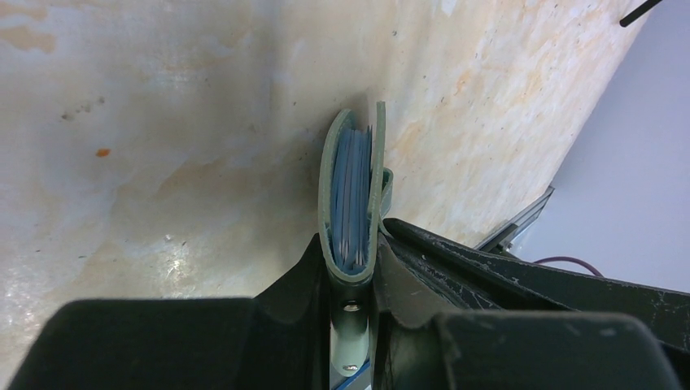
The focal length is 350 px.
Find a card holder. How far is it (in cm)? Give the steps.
Pixel: (351, 191)
Edge pixels: (319, 236), (376, 239)
Size in pixels = √((376 - 319)² + (239 - 236)²) = 57 px
Physical size ≈ 1.6 cm
Distance from the camera = focal length · physical size / size in pixels = 350 · 1.6 / 57 = 9.8 cm
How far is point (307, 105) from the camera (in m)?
0.123
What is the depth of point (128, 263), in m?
0.103
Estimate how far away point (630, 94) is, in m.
0.572
